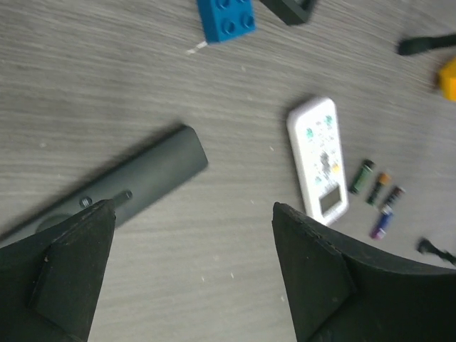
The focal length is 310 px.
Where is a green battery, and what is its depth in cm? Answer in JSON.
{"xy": [365, 172], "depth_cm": 35.6}
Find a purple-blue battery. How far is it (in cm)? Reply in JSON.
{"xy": [379, 231], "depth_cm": 40.9}
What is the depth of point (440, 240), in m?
0.535
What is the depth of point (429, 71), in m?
0.371
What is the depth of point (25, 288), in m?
0.073
